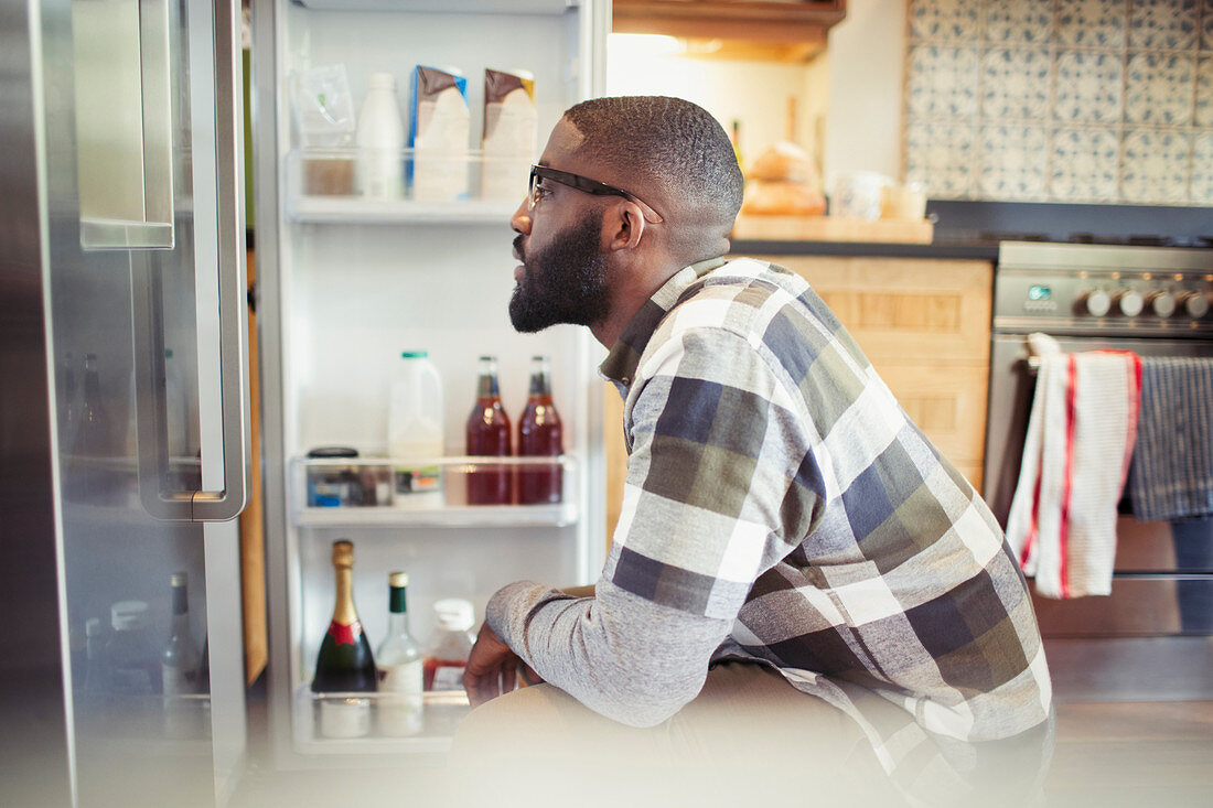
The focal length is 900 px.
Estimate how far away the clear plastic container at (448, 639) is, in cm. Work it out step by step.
Edge pixels: (458, 598), (442, 691)
True span ≈ 15.6 cm
Span in the image = √((458 − 442)² + (691 − 598)²) = 94 px
Depth = focal length × true span / span in the image = 900 × 15.6 / 94 = 149.4 cm
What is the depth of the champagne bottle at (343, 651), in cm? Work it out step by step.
Edge pixels: (344, 540), (343, 738)
True span ≈ 32.0 cm
Span in the image = √((344 − 343)² + (738 − 540)²) = 198 px
Depth = focal length × true span / span in the image = 900 × 32.0 / 198 = 145.5 cm
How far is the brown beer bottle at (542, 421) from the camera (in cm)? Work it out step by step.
Edge pixels: (540, 356), (539, 503)
True span ≈ 24.4 cm
Span in the image = √((540 − 539)² + (503 − 356)²) = 147 px
Depth = focal length × true span / span in the image = 900 × 24.4 / 147 = 149.4 cm
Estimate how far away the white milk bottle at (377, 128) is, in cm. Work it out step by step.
Edge pixels: (380, 72), (380, 199)
True span ≈ 19.6 cm
Span in the image = 199 − 72 = 127 px
Depth = focal length × true span / span in the image = 900 × 19.6 / 127 = 138.9 cm
